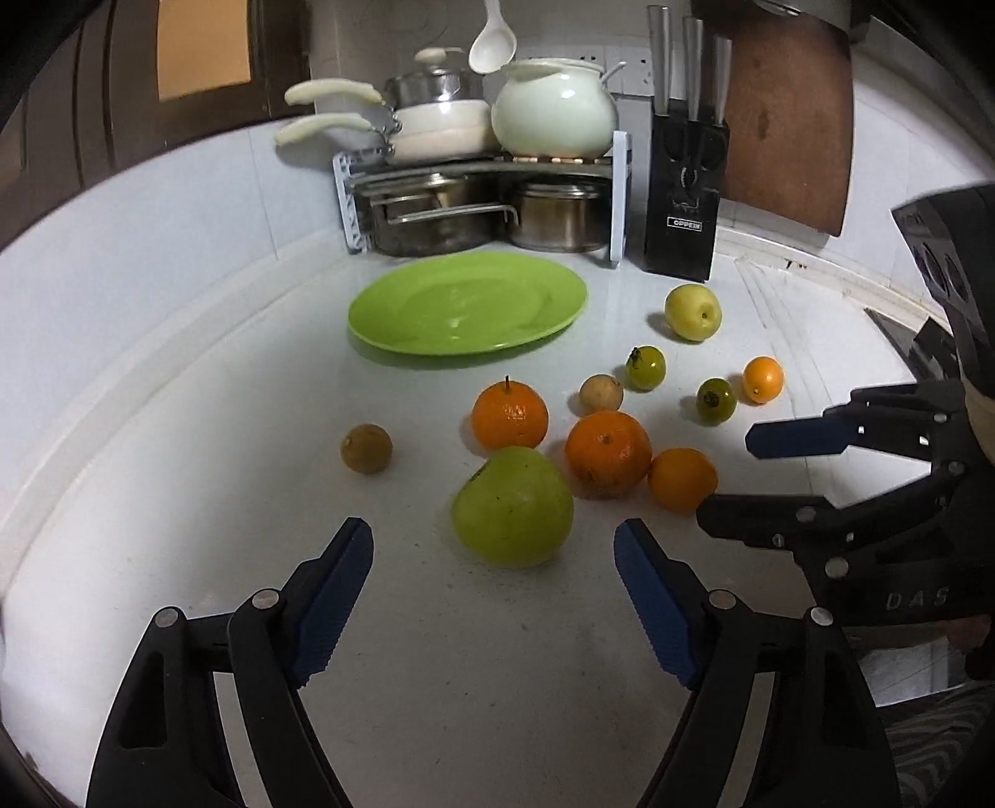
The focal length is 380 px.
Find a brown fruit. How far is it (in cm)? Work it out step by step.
Location: (365, 448)
Edges: (341, 442), (392, 455)
Span in the image = sqrt((392 - 341)^2 + (455 - 442)^2) = 53 px
Physical span ≈ 2.9 cm
Distance from the camera = focal length * physical span / span in the image = 380 * 2.9 / 53 = 20.8 cm
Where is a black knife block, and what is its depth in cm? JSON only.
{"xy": [684, 199], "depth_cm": 34.5}
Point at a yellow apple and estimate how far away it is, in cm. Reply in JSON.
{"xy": [692, 312], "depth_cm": 26.7}
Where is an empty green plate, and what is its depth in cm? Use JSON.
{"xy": [467, 305], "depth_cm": 34.7}
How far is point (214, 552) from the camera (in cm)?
16.5
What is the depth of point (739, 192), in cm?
40.7
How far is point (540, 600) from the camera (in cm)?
14.8
